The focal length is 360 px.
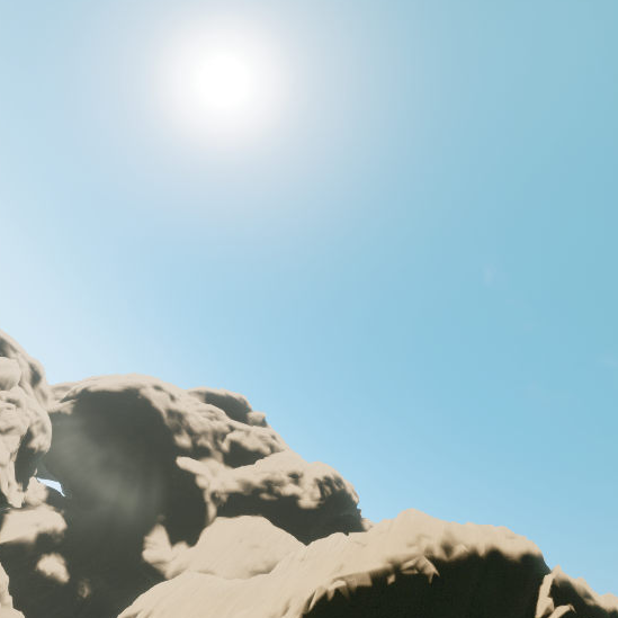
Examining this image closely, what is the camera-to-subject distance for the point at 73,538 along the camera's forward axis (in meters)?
76.8

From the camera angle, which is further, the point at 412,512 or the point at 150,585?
the point at 150,585

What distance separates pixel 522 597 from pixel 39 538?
288ft

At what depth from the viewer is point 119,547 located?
80552 mm

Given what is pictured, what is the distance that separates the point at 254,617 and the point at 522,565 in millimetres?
16622

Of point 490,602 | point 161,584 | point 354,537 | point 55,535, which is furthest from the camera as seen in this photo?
point 55,535

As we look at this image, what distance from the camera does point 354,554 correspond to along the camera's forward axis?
22.5 meters

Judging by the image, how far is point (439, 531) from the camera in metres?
22.4

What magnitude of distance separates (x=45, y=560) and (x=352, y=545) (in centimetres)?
7758

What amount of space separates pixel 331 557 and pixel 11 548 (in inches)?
2982

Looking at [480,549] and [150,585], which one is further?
[150,585]

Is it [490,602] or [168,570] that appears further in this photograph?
[168,570]

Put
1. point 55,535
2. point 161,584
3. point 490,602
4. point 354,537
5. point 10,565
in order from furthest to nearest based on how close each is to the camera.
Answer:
point 55,535 > point 10,565 > point 161,584 > point 354,537 > point 490,602

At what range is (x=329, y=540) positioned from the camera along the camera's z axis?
43737 mm

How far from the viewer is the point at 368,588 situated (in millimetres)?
20344

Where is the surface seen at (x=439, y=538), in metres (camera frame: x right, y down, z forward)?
(7.86, 13.78, 22.10)

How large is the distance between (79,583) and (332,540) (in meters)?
59.7

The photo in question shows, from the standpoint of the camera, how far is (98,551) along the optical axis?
77.3m

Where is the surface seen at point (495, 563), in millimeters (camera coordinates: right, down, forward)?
(10837, 14718, 21361)

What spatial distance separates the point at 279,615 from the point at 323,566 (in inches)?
145

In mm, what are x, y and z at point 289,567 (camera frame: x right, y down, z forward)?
(-2096, 28280, 40234)

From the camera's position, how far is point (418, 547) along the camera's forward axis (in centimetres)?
2184

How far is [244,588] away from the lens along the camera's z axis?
37.6 meters
